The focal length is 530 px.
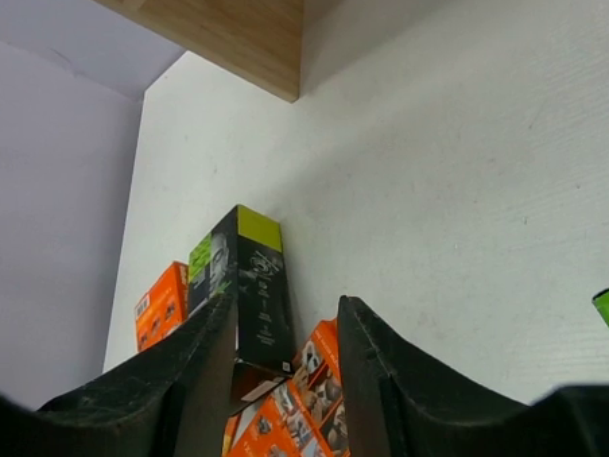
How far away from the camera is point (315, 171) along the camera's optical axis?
1.787 ft

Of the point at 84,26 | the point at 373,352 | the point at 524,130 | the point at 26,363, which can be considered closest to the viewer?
the point at 373,352

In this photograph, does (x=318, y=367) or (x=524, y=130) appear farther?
(x=318, y=367)

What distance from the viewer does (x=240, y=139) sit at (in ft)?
2.24

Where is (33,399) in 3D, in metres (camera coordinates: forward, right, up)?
(0.778, -0.409, -0.258)

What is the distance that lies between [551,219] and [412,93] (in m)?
0.18

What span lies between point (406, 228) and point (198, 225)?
354 mm

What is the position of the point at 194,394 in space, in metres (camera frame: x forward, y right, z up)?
(0.090, -0.019, -0.028)

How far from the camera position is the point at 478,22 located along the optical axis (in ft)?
1.43

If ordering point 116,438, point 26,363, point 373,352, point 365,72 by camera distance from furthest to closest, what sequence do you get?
point 26,363 > point 365,72 > point 373,352 > point 116,438

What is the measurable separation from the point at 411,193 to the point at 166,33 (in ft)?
0.92

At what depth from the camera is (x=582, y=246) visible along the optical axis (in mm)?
325

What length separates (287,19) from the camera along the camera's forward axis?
0.63 m

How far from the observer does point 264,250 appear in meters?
0.53

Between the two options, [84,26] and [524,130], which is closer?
[524,130]

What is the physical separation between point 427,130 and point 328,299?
0.17 meters

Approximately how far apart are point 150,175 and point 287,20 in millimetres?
389

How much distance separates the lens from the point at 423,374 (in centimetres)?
8.7

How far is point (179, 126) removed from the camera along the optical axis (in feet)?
2.78

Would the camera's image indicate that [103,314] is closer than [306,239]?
No

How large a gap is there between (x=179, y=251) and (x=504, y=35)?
19.31 inches

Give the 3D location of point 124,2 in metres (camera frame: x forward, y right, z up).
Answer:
(0.471, -0.162, 0.204)

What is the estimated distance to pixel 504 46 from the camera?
409 mm
